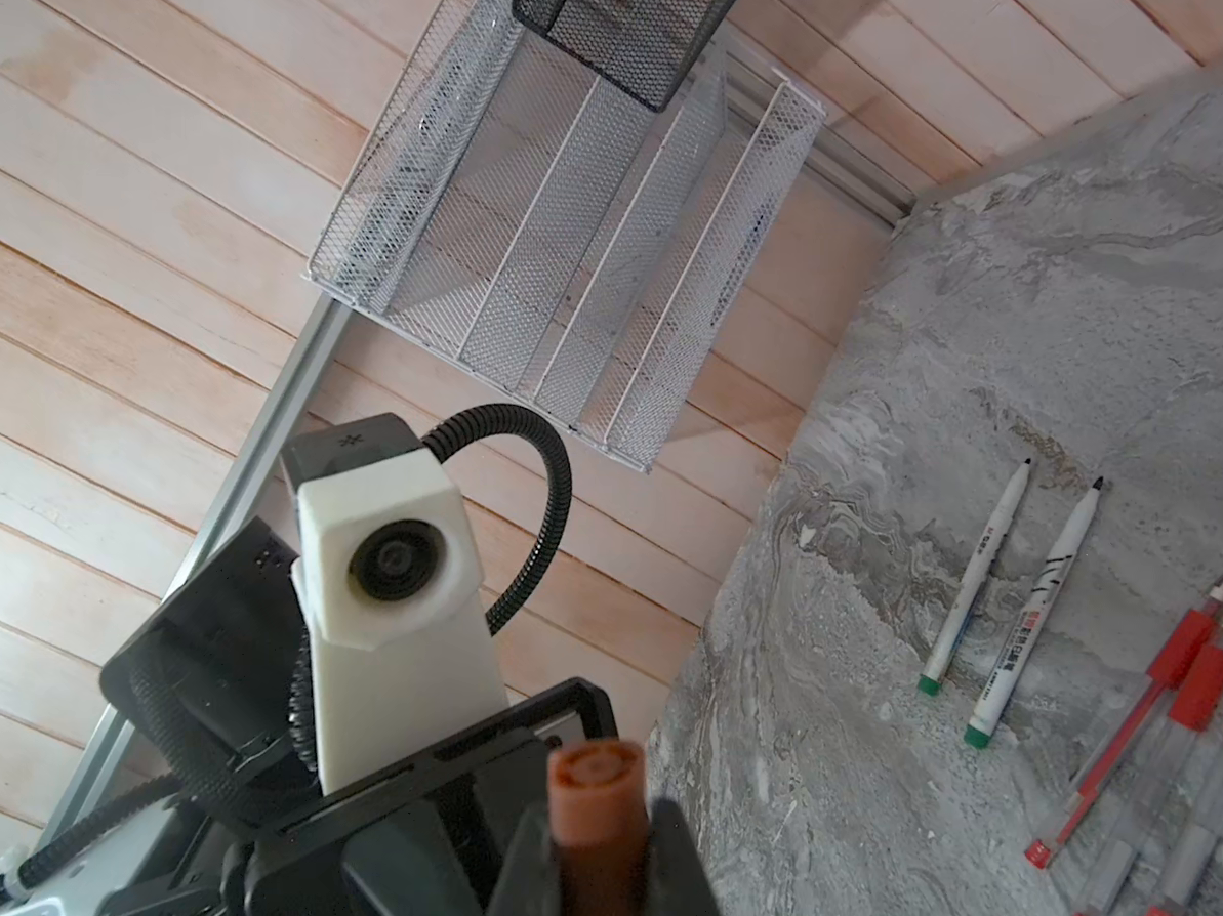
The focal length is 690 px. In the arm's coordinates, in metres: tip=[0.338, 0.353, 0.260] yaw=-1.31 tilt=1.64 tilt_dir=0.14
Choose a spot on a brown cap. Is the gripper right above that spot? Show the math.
Brown cap: at (598, 887)
Where the gripper would land: below the picture
Gap right in the picture: about 0.009 m
Gap up in the picture: about -0.016 m (measured parallel to the ground, though from here the point appears above the landing spot)
Picture right, in the arm's axes = (cos(yaw), sin(yaw)) = (cos(-1.31), sin(-1.31)) = (0.258, -0.966)
Picture up, in the arm's axes = (-sin(yaw), cos(yaw)) = (0.966, 0.258)
Move = gap right * picture right + gap up * picture up = 0.009 * (0.258, -0.966) + (-0.016) * (0.966, 0.258) = (-0.013, -0.013) m
New position = tip + move = (0.338, 0.353) + (-0.013, -0.013) = (0.325, 0.340) m
Length of the move = sqrt((-0.013)^2 + (-0.013)^2) = 0.018 m
Lined up (within 0.02 m)? 0.018 < 0.02, so yes
